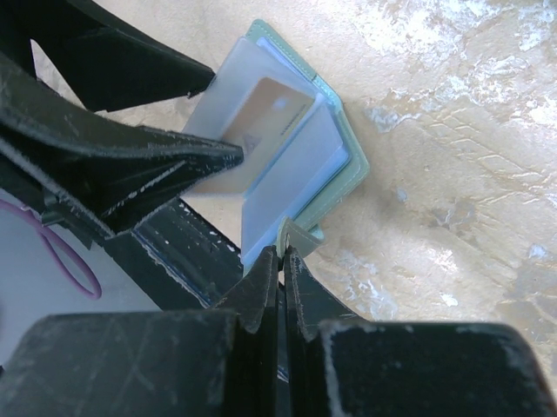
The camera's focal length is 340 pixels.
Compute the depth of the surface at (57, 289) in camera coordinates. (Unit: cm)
Somewhere near 42.8 cm.
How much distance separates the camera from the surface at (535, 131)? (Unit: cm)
It's 16.8 cm away.
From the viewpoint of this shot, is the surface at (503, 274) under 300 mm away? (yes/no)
Yes
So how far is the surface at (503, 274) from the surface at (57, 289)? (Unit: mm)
I'd say 479 mm.
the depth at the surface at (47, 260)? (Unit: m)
Somewhere near 0.427 m.
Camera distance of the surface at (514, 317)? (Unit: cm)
18.9 cm.
